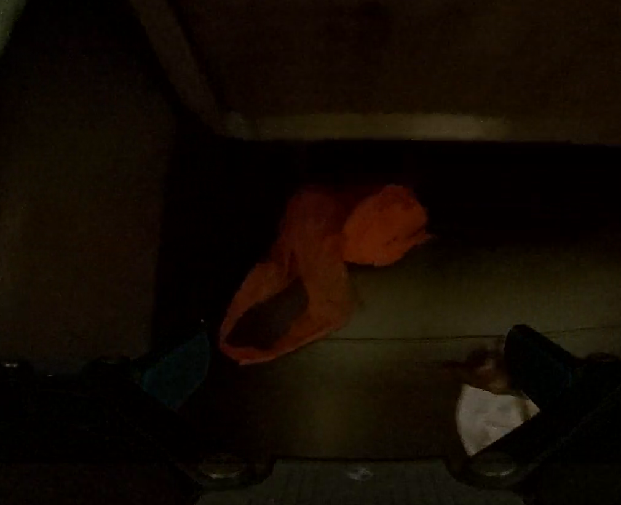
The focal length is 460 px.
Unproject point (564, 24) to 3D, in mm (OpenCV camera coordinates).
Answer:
(117, -106, 170)

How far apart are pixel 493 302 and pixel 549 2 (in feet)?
0.810

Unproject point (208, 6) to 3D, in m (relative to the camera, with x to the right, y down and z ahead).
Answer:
(-0.047, -0.106, 0.177)

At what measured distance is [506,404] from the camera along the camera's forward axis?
1.051ft

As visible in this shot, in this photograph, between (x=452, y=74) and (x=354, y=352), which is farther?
(x=354, y=352)

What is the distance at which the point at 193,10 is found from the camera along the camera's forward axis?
17.9 centimetres

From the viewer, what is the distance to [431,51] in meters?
0.203

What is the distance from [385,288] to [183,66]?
0.757ft

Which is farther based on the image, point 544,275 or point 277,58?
point 544,275

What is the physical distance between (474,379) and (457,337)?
0.037 metres

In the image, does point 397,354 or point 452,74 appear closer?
point 452,74

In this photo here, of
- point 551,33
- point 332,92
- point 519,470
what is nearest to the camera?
point 519,470

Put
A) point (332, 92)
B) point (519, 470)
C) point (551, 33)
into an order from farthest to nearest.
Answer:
point (332, 92), point (551, 33), point (519, 470)

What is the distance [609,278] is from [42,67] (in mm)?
420

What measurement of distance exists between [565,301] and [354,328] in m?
0.179

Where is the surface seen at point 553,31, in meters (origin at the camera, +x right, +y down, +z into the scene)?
(0.114, -0.105, 0.177)

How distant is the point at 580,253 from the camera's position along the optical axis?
1.130 ft

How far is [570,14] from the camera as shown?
163 mm

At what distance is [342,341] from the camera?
35.9 centimetres

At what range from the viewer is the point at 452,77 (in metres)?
0.223

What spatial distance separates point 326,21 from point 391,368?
26.0 cm

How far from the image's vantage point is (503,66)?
20.9 centimetres

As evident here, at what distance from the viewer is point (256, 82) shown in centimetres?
23.6
